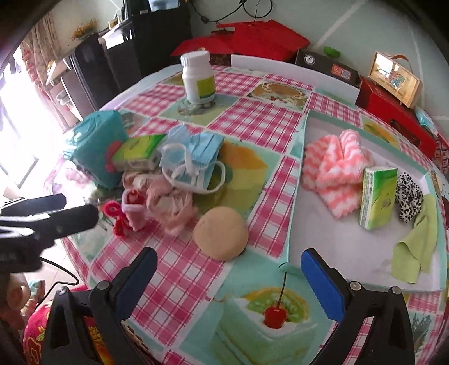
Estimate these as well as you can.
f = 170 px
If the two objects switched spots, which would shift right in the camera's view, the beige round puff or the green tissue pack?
The green tissue pack

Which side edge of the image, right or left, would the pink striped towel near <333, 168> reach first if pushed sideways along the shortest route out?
Right

